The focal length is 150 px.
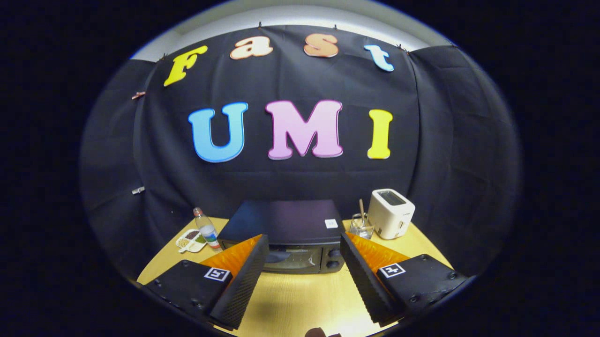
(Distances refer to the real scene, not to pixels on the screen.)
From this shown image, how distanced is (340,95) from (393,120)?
311mm

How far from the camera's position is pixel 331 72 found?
55.2cm

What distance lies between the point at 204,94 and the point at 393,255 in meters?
0.885

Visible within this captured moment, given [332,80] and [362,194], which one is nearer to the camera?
[332,80]

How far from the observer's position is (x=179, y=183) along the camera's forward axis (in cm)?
64.1

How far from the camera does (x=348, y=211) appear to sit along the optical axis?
0.770m

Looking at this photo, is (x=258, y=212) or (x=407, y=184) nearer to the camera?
(x=258, y=212)

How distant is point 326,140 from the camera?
65.8 centimetres

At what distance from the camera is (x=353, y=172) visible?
707 millimetres

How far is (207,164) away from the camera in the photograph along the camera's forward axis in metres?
0.661

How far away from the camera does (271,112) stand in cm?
60.7

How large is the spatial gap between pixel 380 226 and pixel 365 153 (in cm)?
39.0

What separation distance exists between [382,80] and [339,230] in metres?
0.818

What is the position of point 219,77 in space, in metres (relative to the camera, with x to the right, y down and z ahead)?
(-0.421, -0.526, 0.510)

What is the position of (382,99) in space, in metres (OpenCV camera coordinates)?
(0.395, -0.409, 0.604)

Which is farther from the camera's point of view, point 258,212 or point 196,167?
point 196,167

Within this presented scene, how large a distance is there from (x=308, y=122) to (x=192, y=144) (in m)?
0.611

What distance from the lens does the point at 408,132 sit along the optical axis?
65.7 centimetres

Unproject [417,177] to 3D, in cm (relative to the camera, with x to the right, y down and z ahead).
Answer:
(66.1, 4.7, 69.9)

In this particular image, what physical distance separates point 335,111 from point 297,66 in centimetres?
31.4

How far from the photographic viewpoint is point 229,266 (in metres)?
0.075
